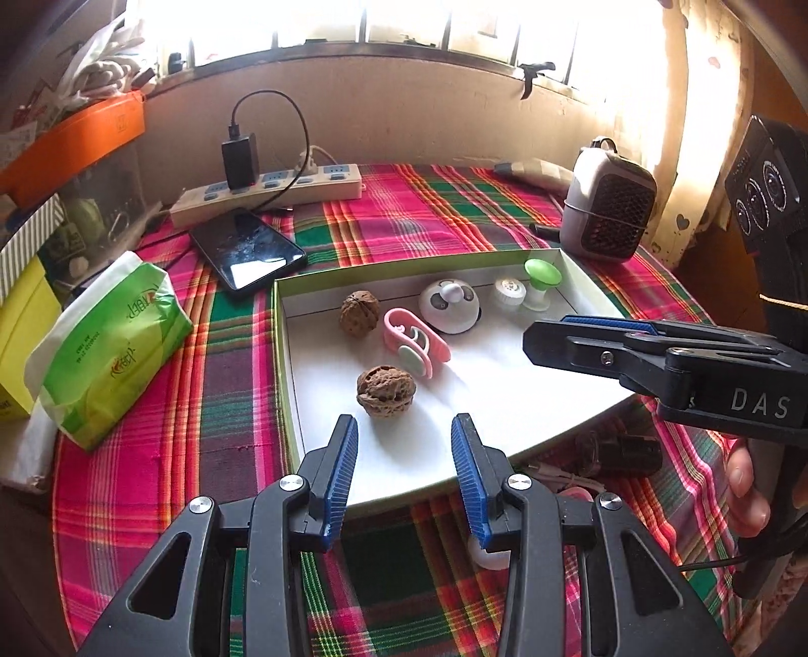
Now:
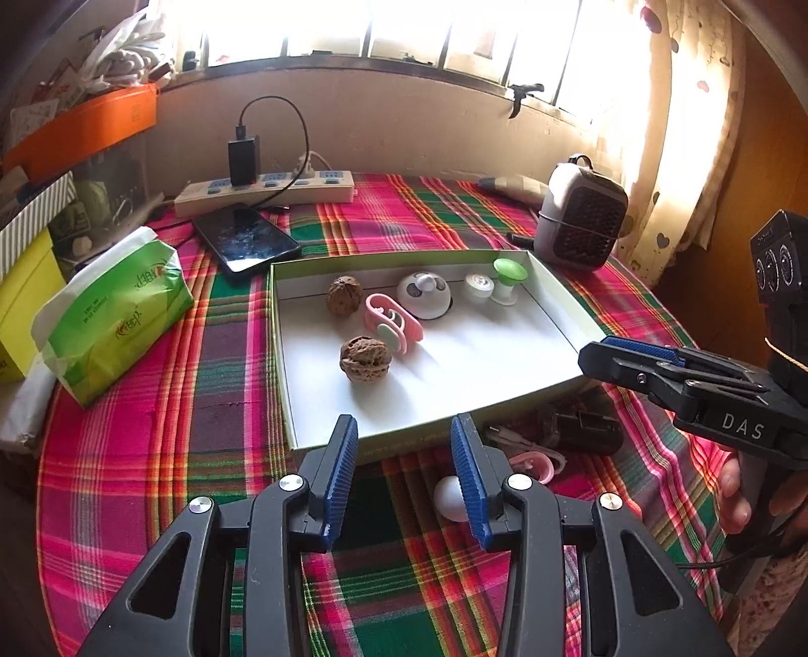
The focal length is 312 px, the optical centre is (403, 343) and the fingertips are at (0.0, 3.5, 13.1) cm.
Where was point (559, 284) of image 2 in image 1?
[591, 283]
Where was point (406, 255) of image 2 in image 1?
[426, 261]
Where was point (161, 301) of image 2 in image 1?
[155, 334]
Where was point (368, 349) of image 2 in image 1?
[389, 384]
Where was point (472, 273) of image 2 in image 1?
[501, 277]
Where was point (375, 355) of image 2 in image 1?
[397, 389]
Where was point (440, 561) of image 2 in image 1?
[473, 607]
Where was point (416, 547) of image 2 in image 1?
[449, 595]
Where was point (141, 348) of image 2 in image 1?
[140, 385]
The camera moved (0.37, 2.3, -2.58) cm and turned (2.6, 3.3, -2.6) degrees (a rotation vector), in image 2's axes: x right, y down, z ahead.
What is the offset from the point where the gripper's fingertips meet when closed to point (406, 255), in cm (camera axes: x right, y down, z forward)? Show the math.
In image 1: (426, 261)
Lens distortion: small
Corrected for the turn = (426, 261) rotated by (-2.6, -3.3, 2.6) degrees = (411, 277)
Shift in y = 277 − 255 = 22 px
Pixels from centre = 277 − 343 = -66 px
Depth = (focal length × move down − pixels from centre × move ahead) / shift = (312 × 2.3 − (-66) × (-2.58)) / 22 = (717.6 − 170.28) / 22 = 547.32 / 22 = 24.9 cm
Right of the camera ≈ 0.2 cm
Down from the camera ≈ -7.3 cm
Offset = (right, down, depth) − fingertips = (0.2, -7.3, 24.9) − (0.0, 3.5, 13.1) = (0.2, -10.8, 11.8) cm
Between the fingers? no
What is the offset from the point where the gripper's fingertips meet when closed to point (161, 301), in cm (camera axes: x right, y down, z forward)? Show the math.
In image 1: (155, 334)
Lens distortion: noticeable, but triangulation still works here
Corrected for the turn = (155, 334) rotated by (-2.6, -3.3, 2.6) degrees = (125, 336)
Shift in x = 125 − 161 = -36 px
Pixels from centre = 125 − 403 = -278 px
Depth = (focal length × move right − pixels from centre × move ahead) / shift = (312 × 0.37 − (-278) × (-2.58)) / (-36) = (115.44 − 717.24) / (-36) = -601.8 / (-36) = 16.7 cm
Right of the camera ≈ -16.8 cm
Down from the camera ≈ -2.9 cm
Offset = (right, down, depth) − fingertips = (-16.8, -2.9, 16.7) − (0.0, 3.5, 13.1) = (-16.8, -6.4, 3.6) cm
Between the fingers? no
